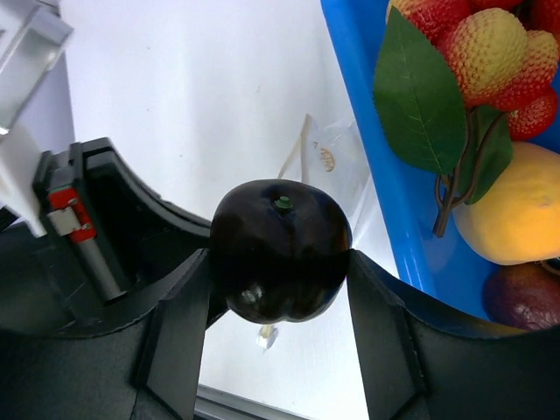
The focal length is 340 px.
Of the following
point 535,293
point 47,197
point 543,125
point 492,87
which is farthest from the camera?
point 535,293

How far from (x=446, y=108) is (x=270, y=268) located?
10.6cm

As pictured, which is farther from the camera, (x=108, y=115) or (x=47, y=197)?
(x=108, y=115)

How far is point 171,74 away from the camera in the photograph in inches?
19.29

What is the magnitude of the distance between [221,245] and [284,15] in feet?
1.087

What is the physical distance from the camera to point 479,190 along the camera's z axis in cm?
20.8

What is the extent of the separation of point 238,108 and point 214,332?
305 mm

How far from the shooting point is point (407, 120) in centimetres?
16.7

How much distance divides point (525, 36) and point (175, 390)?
18.6 centimetres

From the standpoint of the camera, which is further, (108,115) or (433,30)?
(108,115)

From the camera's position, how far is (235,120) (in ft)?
1.399

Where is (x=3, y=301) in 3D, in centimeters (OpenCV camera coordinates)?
(-10.2, 3.2, 12.4)

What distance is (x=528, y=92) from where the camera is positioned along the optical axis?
0.154m

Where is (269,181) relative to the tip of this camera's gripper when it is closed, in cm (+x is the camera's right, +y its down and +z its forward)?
(-0.5, -3.4, 1.0)

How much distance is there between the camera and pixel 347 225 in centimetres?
15.4

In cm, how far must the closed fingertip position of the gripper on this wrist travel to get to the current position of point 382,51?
10.5

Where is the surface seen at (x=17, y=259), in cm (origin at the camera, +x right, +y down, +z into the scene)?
(-9.7, 1.7, 12.3)

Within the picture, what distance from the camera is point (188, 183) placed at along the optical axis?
48.4 centimetres

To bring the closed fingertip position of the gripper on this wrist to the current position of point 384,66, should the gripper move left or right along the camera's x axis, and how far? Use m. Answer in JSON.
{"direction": "right", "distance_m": 0.048}

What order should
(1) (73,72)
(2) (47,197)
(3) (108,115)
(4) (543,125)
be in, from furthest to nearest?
1. (1) (73,72)
2. (3) (108,115)
3. (4) (543,125)
4. (2) (47,197)

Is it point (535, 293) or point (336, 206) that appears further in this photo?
point (535, 293)

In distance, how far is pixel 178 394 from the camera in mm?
105

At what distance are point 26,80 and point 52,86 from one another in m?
0.729

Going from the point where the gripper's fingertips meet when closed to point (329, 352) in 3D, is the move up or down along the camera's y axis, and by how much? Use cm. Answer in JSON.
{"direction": "down", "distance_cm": 13.3}

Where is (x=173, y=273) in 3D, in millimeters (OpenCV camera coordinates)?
(-40, 22, 124)

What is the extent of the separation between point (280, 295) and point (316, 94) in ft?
0.913

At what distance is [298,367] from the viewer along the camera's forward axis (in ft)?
1.322
